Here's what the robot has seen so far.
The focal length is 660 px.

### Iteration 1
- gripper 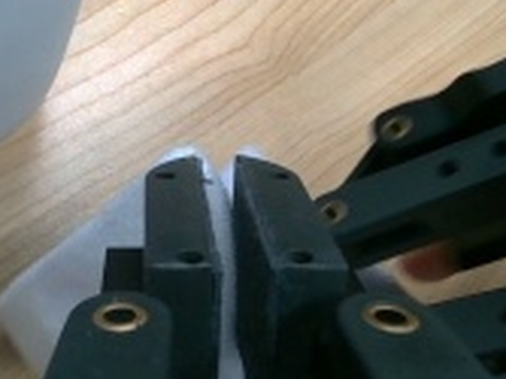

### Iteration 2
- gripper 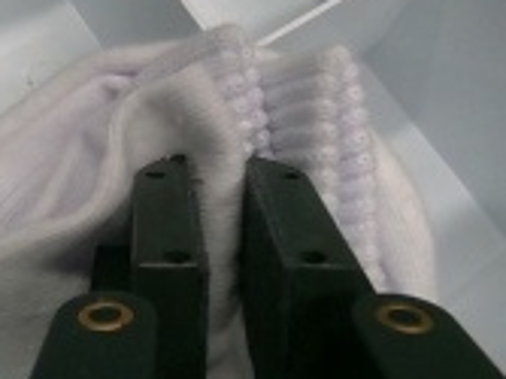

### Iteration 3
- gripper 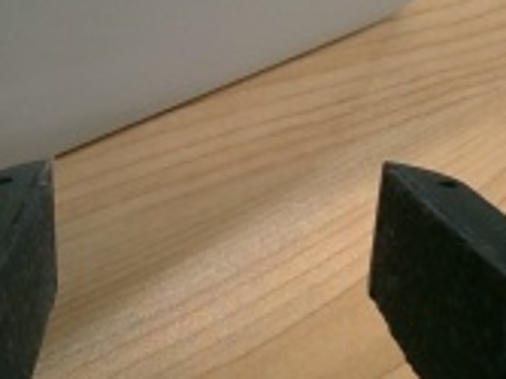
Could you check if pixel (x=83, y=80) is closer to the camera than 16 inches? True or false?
true

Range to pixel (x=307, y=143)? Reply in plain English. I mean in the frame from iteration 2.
The range from the camera to pixel (x=307, y=143) is 5 inches.

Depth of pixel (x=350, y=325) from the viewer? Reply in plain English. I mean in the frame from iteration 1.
The camera is separated from pixel (x=350, y=325) by 3 inches.

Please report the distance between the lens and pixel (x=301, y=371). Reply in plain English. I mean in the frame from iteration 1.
Pixel (x=301, y=371) appears at a camera distance of 3 inches.

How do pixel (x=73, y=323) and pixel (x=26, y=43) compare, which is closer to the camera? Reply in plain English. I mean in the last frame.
Looking at pixel (x=73, y=323) and pixel (x=26, y=43), the camera sits closer to pixel (x=26, y=43).

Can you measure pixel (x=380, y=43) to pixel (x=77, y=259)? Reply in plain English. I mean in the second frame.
Going straight from pixel (x=380, y=43) to pixel (x=77, y=259) covers 9 inches.

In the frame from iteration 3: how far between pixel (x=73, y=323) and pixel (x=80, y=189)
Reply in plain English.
Pixel (x=73, y=323) and pixel (x=80, y=189) are 2 inches apart.

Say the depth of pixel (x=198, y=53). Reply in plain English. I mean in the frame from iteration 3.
Pixel (x=198, y=53) sits 9 inches from the camera.

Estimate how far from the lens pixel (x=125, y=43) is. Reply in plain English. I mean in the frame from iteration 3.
Seen from the camera, pixel (x=125, y=43) lies at a depth of 7 inches.

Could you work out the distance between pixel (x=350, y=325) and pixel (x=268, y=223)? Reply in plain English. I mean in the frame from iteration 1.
The direct distance between pixel (x=350, y=325) and pixel (x=268, y=223) works out to 1 inch.

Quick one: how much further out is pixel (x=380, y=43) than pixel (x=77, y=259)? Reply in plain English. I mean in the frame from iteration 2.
Pixel (x=380, y=43) is more remote from the camera than pixel (x=77, y=259) by 8 inches.

